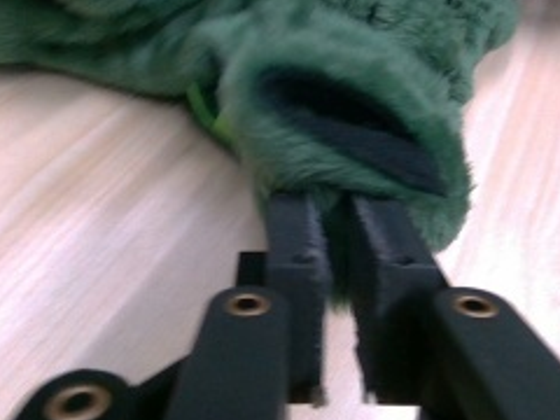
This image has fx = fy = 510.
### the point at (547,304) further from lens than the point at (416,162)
Yes

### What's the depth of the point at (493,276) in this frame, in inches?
6.7 in

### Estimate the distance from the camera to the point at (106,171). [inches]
6.2 in

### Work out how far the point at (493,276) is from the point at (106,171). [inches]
5.1 in

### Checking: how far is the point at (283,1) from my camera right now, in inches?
6.2 in

